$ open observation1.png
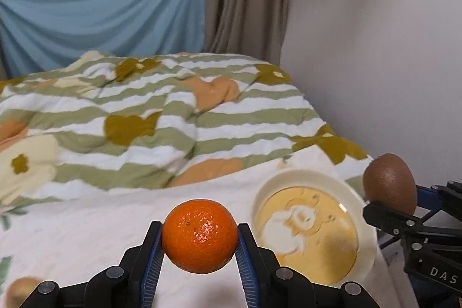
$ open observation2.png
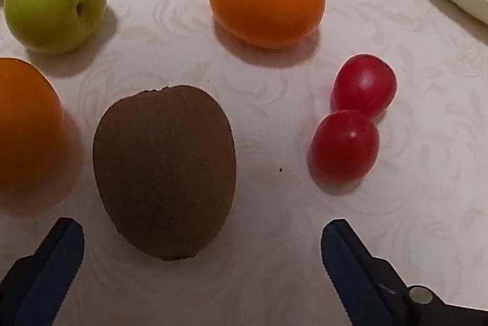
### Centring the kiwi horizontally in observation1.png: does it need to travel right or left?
Left

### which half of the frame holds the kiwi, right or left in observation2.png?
Left

